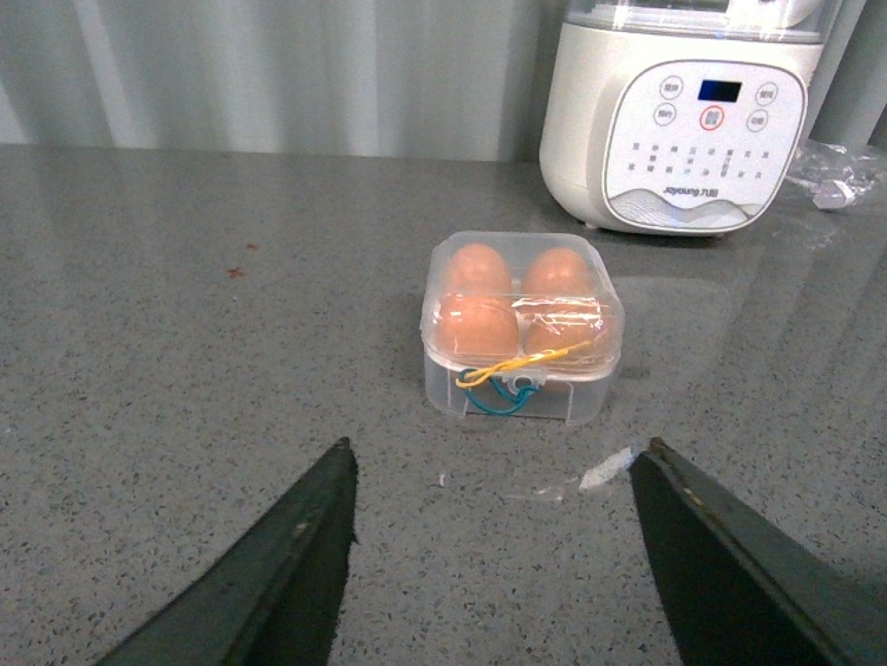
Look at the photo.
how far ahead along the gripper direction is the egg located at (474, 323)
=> Roughly 15.2cm
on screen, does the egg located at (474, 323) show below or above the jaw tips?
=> Above
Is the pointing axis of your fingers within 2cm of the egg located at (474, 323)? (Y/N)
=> N
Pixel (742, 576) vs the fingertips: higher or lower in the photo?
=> Lower
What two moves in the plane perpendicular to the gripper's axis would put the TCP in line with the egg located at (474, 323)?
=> Right: 0.6cm / down: 5.4cm
